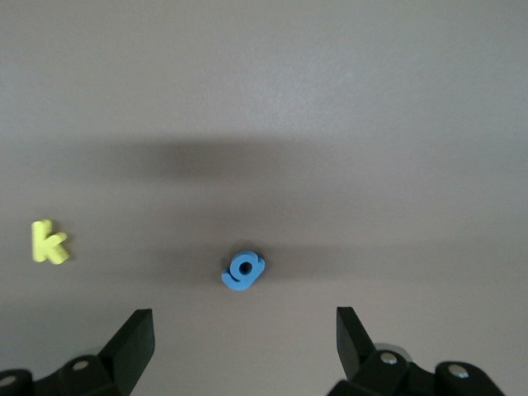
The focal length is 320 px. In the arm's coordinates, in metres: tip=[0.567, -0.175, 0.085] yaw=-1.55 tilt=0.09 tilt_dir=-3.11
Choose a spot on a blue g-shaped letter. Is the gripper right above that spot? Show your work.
Blue g-shaped letter: at (243, 270)
Where the gripper would land: (250, 255)
Error right in the picture ≈ -0.006 m
Error up in the picture ≈ -0.015 m
Picture right, in the arm's axes = (cos(yaw), sin(yaw)) = (cos(-1.55), sin(-1.55)) = (0.021, -1.000)
Picture up, in the arm's axes = (-sin(yaw), cos(yaw)) = (1.000, 0.021)
Move = error right × picture right + error up × picture up = -0.006 × (0.021, -1.000) + (-0.015) × (1.000, 0.021) = (-0.015, 0.006) m
Goal = tip + move = (0.567, -0.175) + (-0.015, 0.006) = (0.552, -0.169) m
Length of the move = √((-0.015)² + 0.006²) = 0.016 m
Lined up (within 0.02 m)? 0.016 < 0.02, so yes
